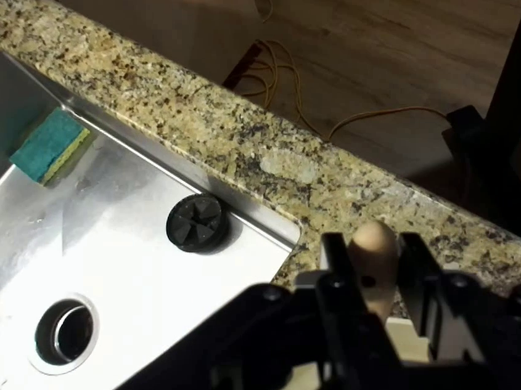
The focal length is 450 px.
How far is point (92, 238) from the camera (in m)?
0.671
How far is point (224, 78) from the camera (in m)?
1.451
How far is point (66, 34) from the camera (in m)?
0.582
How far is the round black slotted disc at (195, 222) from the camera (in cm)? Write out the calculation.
Physical span ~ 8.5 cm
Edge pixels: (166, 222), (227, 222)
Apparent span = 227 - 166 = 61 px
Distance from the camera = focal length * physical span / apparent span = 450 * 8.5 / 61 = 62.7 cm
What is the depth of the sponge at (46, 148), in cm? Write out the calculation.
Physical span ~ 11.0 cm
Edge pixels: (25, 173), (72, 119)
Apparent span = sqrt((72 - 25)**2 + (173 - 119)**2) = 72 px
Distance from the camera = focal length * physical span / apparent span = 450 * 11.0 / 72 = 68.8 cm
